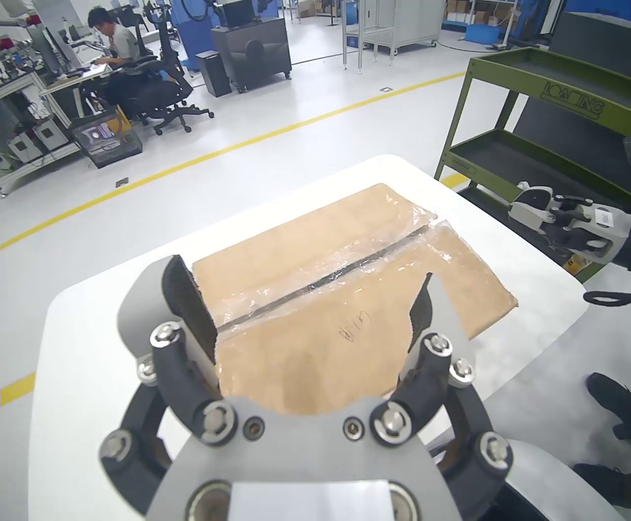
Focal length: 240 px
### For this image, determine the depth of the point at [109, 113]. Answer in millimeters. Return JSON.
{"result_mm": 2032}

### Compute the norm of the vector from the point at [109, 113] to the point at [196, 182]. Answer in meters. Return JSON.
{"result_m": 1.226}

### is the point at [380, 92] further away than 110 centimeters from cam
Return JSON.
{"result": true}

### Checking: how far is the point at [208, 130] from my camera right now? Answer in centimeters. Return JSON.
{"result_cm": 242.6}

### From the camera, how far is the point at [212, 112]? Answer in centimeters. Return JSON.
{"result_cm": 258.2}

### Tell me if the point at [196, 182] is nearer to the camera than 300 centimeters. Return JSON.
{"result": true}

